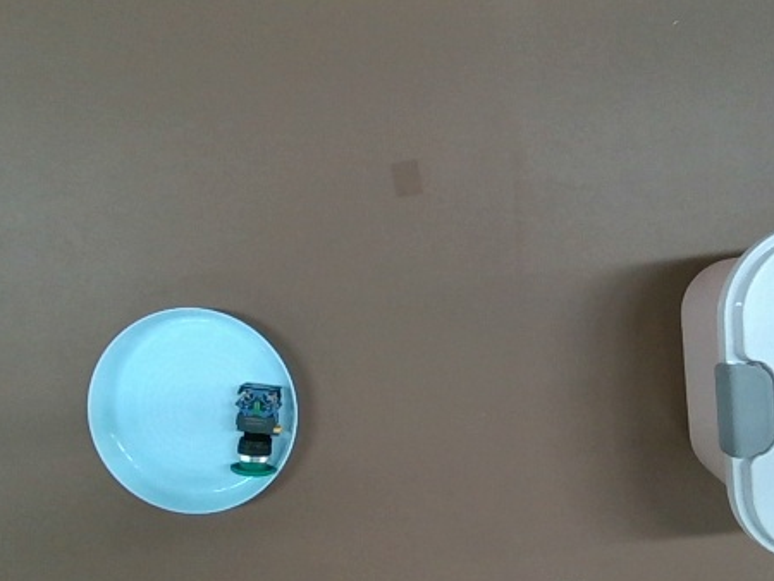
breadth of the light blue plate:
18 centimeters
